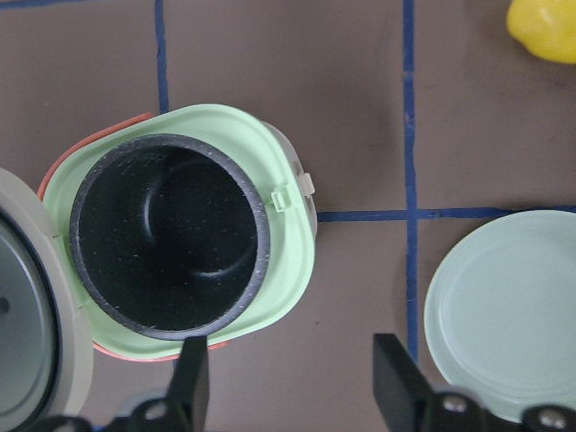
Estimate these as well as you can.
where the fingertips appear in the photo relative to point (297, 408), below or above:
above
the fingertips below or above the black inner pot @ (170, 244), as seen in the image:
below
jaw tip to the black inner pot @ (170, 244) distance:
11.2 inches
